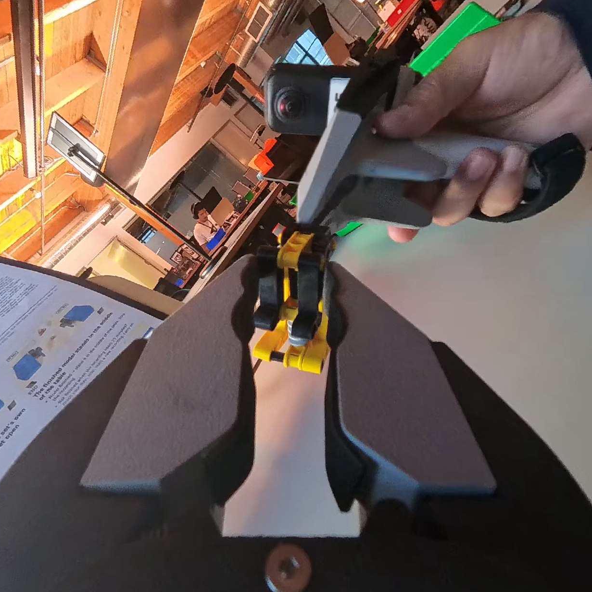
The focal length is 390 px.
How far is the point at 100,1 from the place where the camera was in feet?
13.81

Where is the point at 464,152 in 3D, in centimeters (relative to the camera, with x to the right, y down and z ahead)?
(8.9, -7.6, 20.6)

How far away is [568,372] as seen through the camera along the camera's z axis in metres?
0.18

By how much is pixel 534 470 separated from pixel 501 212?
0.18m

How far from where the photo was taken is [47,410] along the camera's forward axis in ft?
1.28

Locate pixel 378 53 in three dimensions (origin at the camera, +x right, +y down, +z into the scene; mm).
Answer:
(44, -129, 207)

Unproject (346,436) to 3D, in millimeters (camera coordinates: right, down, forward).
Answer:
(9, 26, 71)

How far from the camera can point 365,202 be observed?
0.20 m

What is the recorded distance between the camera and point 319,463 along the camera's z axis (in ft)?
0.95

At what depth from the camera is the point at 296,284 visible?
5.75 inches

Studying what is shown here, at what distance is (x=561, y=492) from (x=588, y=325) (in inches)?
6.44

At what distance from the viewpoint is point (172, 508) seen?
0.06 meters

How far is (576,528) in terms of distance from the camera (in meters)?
0.06

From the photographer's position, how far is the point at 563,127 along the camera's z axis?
0.679ft
